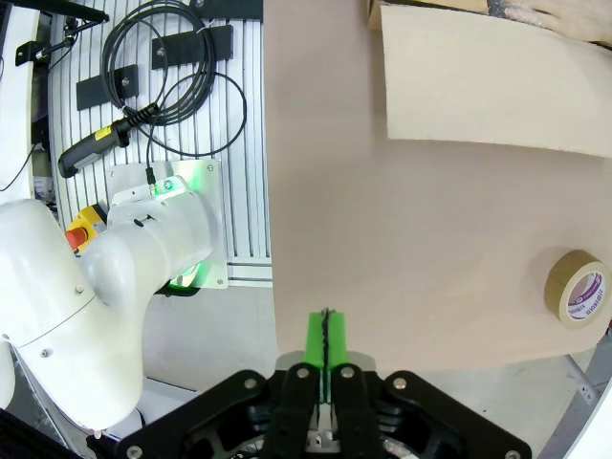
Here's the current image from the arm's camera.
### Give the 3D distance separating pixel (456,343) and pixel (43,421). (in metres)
3.292

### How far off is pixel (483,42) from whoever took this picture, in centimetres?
25.0

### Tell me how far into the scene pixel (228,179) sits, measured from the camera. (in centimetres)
57.0

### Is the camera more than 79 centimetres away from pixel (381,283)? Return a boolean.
false

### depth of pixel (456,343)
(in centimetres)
46.2

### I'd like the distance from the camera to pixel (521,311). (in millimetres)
438

